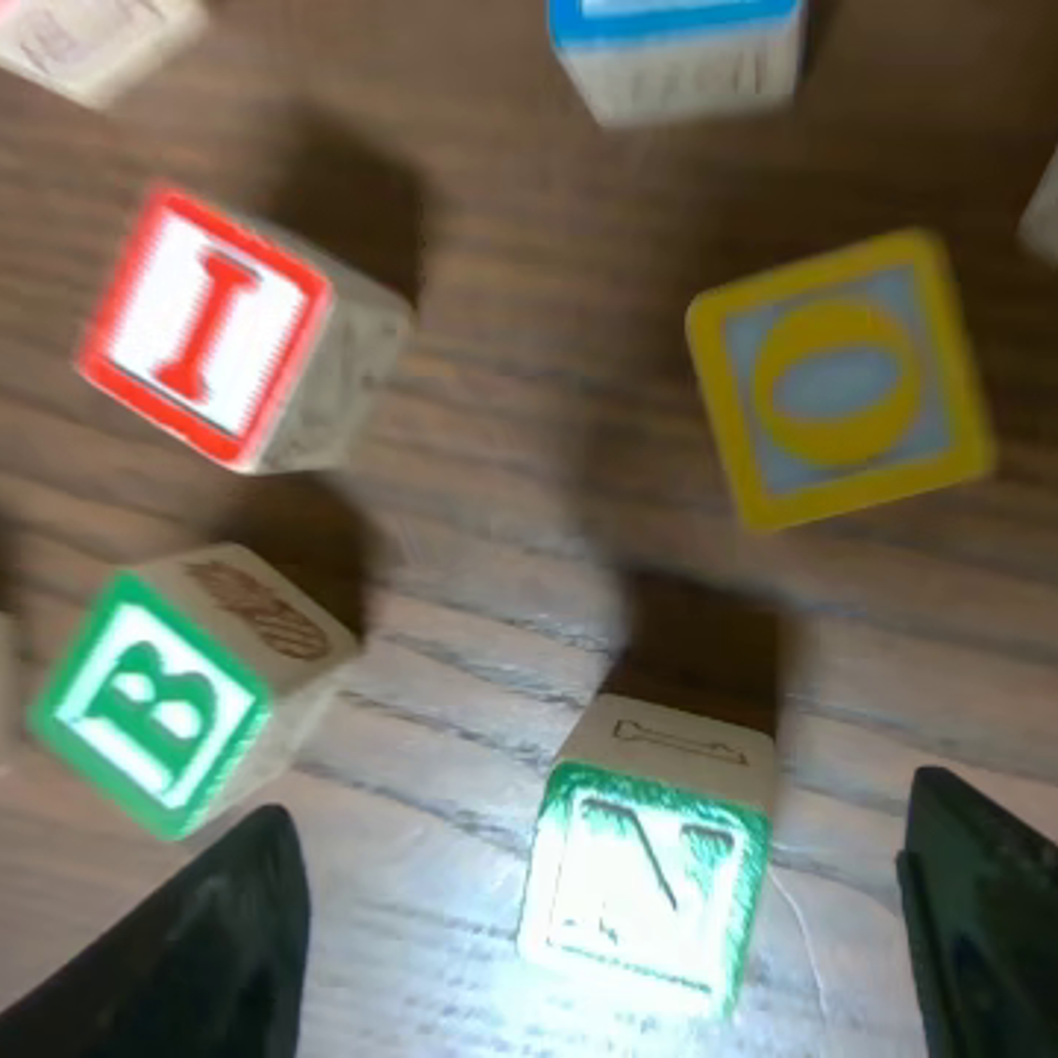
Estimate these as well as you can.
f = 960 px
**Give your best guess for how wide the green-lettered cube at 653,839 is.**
For the green-lettered cube at 653,839, the width is 3.0 centimetres.

